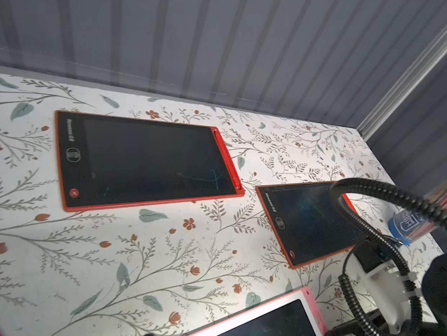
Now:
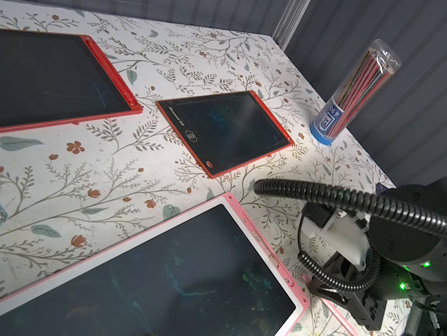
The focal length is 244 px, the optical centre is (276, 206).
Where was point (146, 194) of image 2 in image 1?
[235, 277]
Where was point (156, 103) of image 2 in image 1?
[256, 188]
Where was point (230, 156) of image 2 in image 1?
[311, 247]
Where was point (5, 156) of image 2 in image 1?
[140, 226]
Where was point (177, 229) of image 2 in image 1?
[257, 321]
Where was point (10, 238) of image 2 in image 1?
[127, 305]
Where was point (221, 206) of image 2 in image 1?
[299, 301]
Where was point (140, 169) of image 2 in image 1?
[234, 251]
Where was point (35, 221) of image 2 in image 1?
[147, 291]
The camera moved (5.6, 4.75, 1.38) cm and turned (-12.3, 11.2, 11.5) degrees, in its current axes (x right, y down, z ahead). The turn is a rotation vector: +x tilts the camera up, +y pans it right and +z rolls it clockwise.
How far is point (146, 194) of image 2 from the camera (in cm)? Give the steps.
Match in image 1: (235, 277)
Lens distortion: small, but non-square pixels can throw off triangulation
Depth by eye ~ 29.4 cm
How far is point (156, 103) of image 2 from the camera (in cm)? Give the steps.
Match in image 1: (256, 188)
Lens distortion: small, but non-square pixels can throw off triangulation
Depth by eye ~ 37.0 cm
